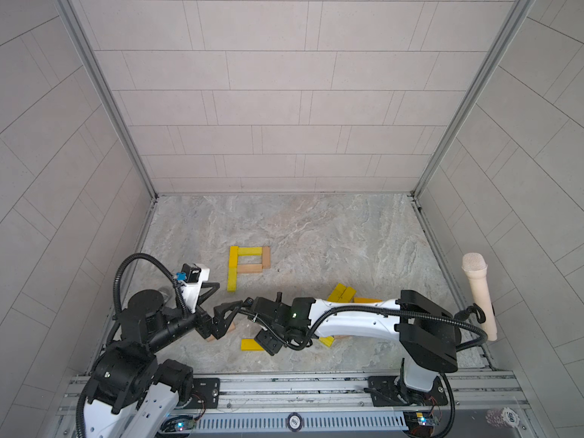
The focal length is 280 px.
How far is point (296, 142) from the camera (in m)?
1.068
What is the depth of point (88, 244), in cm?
85.5
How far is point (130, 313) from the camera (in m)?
0.451
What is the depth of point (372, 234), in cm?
109.4
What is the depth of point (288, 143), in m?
1.074
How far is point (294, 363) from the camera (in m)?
0.798
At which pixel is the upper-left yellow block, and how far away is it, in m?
(233, 250), 1.025 m
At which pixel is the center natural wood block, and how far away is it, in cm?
(267, 249), 103.0 cm
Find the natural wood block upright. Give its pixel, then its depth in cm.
(245, 267), 98.6 cm
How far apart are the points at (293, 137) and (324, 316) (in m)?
0.712
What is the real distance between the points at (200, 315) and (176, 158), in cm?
75.8
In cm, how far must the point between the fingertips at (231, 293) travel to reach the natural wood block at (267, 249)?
40.5
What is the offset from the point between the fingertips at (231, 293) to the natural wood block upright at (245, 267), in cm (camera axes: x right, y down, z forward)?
-0.6, 0.5, 35.2
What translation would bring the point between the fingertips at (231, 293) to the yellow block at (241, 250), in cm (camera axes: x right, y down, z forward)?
-2.4, -4.8, 40.6
